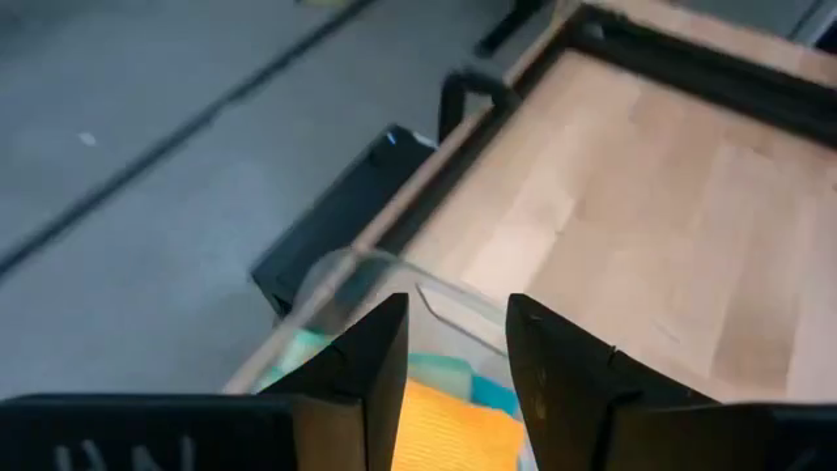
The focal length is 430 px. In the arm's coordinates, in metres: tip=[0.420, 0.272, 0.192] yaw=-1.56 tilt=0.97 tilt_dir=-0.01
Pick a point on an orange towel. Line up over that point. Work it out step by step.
Orange towel: at (445, 425)
Going straight down, the gripper lands at: (440, 408)
Gap right in the image: about 0.002 m
Gap up in the image: about -0.007 m
Image right, in the arm's axes = (cos(yaw), sin(yaw)) = (cos(-1.56), sin(-1.56)) = (0.011, -1.000)
Image up, in the arm's axes = (-sin(yaw), cos(yaw)) = (1.000, 0.011)
Move = gap right * image right + gap up * image up = 0.002 * (0.011, -1.000) + (-0.007) * (1.000, 0.011) = (-0.007, -0.002) m
Target = tip + move = (0.420, 0.272) + (-0.007, -0.002) = (0.413, 0.270) m
Distance to move = sqrt((-0.007)^2 + (-0.002)^2) = 0.007 m
Already lined up (within 0.02 m)? 0.007 < 0.02, so yes
